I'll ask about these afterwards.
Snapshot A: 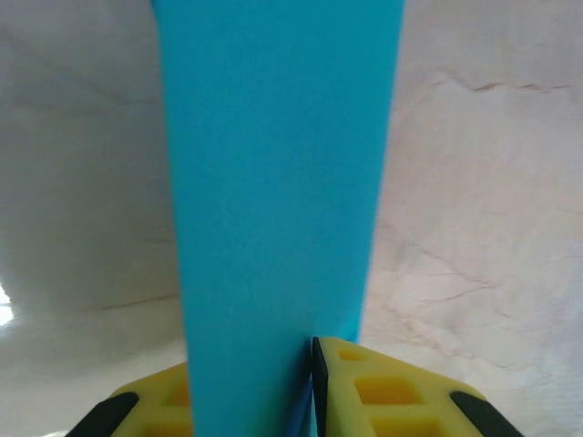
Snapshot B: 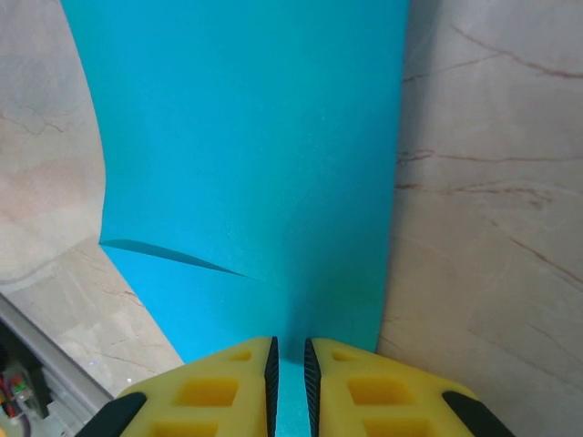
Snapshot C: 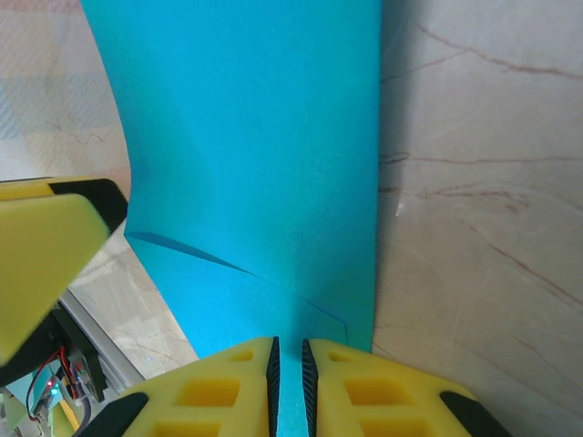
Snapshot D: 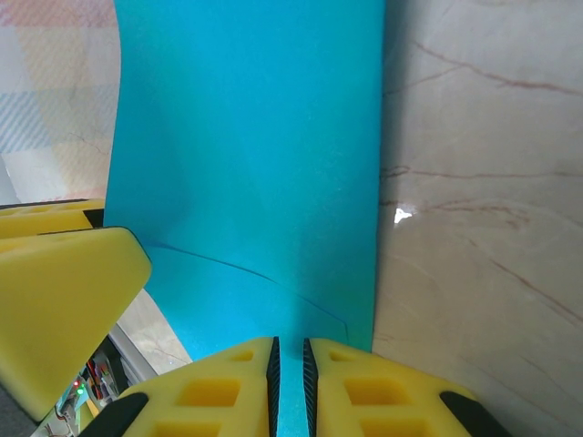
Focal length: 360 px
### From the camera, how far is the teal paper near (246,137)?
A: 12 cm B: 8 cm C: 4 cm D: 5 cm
B

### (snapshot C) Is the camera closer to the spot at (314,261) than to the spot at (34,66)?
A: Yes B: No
A

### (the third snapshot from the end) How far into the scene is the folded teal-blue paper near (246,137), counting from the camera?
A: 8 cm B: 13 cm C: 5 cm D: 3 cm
A

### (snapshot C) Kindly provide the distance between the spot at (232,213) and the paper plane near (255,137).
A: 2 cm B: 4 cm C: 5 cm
A

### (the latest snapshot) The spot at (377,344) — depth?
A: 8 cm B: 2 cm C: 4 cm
A

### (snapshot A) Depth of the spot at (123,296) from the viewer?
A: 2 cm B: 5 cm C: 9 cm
C

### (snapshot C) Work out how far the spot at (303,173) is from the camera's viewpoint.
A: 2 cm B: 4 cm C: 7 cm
C

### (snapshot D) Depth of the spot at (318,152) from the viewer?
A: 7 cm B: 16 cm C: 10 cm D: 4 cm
A

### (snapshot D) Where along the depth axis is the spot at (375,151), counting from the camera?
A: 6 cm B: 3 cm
A

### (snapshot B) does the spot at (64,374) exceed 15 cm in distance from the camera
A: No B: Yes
B

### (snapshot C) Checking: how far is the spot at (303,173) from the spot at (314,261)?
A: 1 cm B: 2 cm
B

